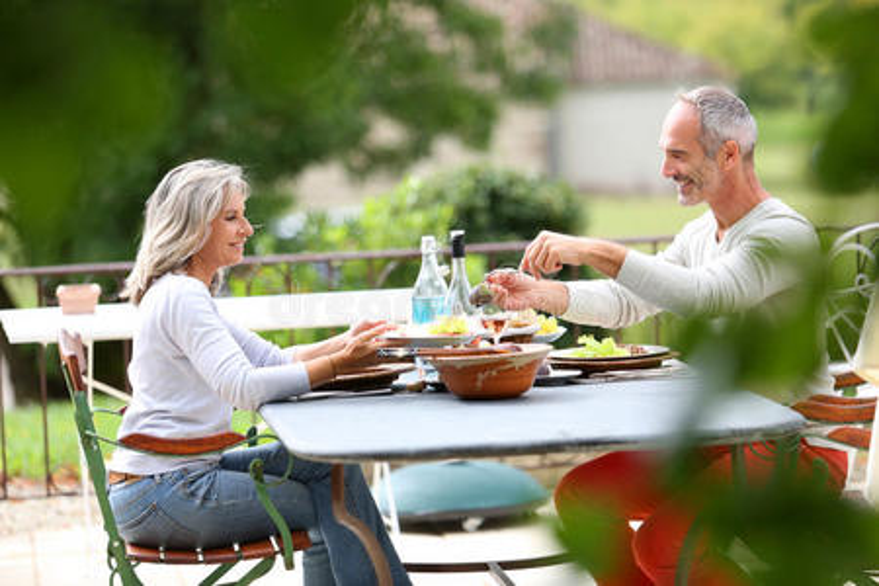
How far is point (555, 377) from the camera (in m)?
5.090
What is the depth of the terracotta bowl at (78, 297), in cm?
752.3
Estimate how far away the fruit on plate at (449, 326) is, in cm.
499.8
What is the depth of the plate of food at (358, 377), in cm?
504.3
